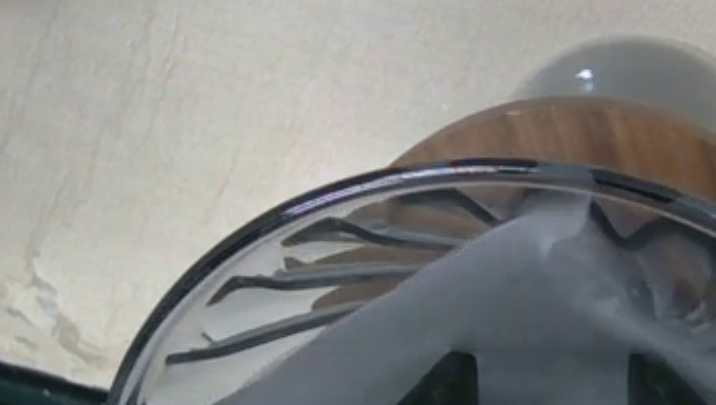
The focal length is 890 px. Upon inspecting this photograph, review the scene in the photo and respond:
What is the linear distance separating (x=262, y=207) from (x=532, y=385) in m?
0.195

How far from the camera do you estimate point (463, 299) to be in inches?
5.58

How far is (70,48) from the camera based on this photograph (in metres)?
0.338

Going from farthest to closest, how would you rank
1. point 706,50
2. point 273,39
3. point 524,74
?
point 273,39 → point 524,74 → point 706,50

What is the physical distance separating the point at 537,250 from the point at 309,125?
0.187 meters

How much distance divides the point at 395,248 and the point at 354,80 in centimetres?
17.0

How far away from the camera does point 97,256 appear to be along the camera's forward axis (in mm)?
358

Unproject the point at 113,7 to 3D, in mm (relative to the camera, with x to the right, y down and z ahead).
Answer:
(-79, -64, 329)

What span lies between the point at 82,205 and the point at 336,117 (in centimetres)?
10.5

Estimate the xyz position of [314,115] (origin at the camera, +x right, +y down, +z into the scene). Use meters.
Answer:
(-0.013, -0.029, 0.313)

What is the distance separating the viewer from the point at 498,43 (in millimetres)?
286

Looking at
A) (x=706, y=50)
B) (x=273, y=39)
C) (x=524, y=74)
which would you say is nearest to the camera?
(x=706, y=50)

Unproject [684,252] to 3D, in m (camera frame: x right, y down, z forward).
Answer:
(0.049, 0.007, 0.129)

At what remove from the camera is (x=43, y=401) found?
0.378 m

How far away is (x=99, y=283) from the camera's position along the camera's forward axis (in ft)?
1.182

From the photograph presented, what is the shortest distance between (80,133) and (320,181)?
8.9 cm

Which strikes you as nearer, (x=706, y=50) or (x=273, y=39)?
(x=706, y=50)

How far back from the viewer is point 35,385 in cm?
38.2

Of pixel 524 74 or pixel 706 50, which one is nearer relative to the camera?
pixel 706 50

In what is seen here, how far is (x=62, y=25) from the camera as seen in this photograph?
33.7 centimetres

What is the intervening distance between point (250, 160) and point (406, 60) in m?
0.067

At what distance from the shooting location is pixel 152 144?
1.106ft
